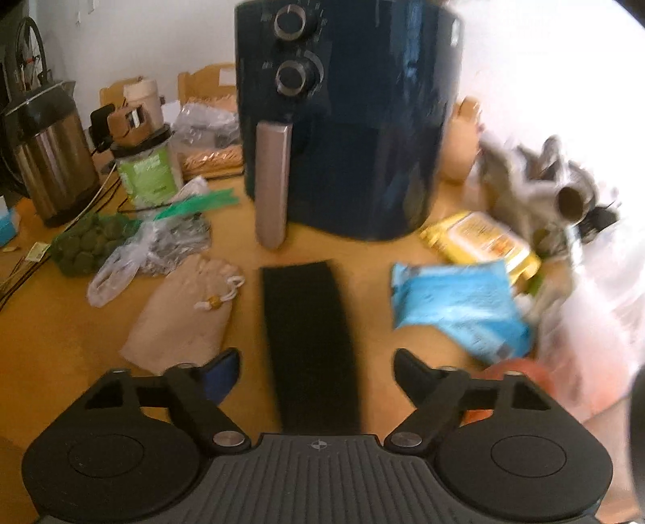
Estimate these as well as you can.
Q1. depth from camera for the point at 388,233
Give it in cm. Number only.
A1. 32.6

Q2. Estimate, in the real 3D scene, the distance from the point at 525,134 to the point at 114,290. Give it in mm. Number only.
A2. 684

